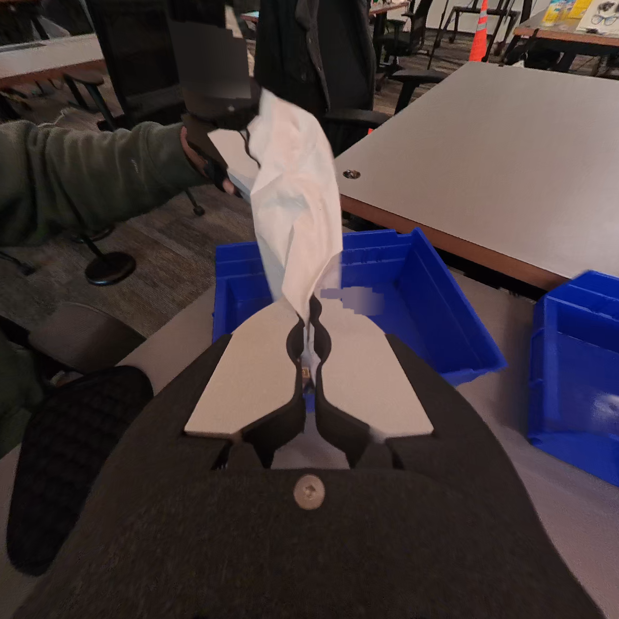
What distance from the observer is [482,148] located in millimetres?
602

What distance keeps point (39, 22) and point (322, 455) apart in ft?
17.23

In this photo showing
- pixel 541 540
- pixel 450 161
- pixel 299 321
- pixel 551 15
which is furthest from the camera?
pixel 551 15

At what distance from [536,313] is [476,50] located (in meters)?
4.61

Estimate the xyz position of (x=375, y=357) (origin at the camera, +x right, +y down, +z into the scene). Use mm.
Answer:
(22, 16, 86)

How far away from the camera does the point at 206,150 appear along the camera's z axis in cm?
23.1

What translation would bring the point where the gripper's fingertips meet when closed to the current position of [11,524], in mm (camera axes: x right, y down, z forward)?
(-271, 204, 92)

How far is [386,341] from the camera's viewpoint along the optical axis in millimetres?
92

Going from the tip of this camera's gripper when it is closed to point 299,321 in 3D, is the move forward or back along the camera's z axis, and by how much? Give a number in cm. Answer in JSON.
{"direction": "back", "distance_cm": 4.1}

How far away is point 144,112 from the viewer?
132.6 cm

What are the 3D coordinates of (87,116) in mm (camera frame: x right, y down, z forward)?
(-2359, -2047, 2760)

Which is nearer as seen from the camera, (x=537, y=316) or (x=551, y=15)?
(x=537, y=316)

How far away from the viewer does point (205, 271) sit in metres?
1.45

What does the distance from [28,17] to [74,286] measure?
12.402ft

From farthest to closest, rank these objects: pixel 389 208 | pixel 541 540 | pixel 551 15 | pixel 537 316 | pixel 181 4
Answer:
pixel 551 15 > pixel 389 208 > pixel 537 316 > pixel 181 4 > pixel 541 540

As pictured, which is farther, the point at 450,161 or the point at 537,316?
the point at 450,161

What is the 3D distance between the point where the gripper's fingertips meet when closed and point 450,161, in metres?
0.60

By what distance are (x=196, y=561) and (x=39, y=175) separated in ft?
1.60

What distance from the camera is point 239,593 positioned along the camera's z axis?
0.126 ft

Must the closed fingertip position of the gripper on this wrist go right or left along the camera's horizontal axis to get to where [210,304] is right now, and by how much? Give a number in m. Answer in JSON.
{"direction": "left", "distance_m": 0.157}

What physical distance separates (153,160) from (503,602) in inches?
17.63

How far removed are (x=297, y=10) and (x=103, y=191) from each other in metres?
0.84

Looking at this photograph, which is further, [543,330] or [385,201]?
[385,201]

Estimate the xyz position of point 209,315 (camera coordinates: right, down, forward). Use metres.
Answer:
(-0.154, 0.009, 0.397)

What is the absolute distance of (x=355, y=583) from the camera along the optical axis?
3.9cm

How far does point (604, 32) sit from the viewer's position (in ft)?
5.07

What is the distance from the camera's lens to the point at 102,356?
0.40m
